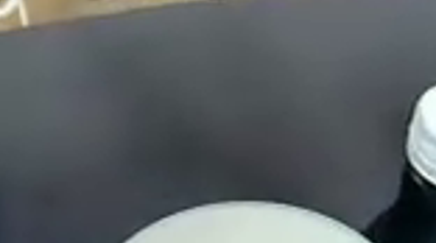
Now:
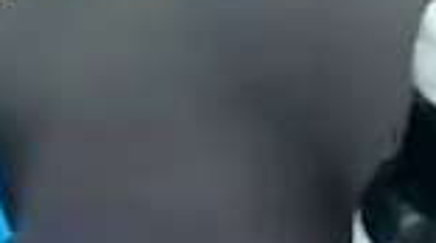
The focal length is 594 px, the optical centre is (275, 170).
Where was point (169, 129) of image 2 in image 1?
[121, 191]
